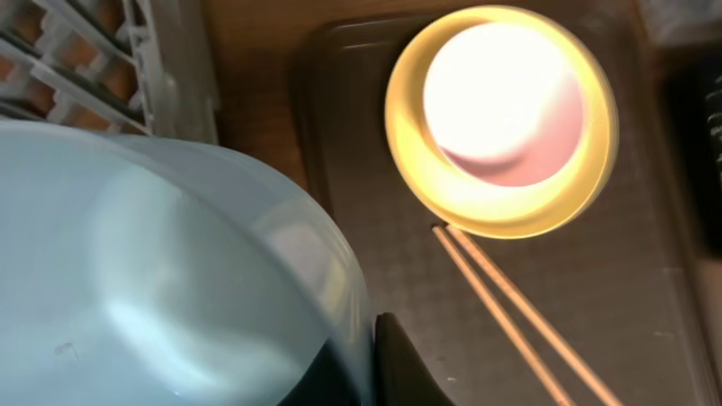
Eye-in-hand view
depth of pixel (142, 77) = 183 mm
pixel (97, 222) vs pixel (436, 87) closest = Pixel (97, 222)
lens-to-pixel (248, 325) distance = 115 mm
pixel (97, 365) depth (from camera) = 105 mm
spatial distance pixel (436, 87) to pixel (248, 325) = 242 mm
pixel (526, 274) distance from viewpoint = 293 mm
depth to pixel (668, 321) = 301 mm
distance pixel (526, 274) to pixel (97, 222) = 286 mm
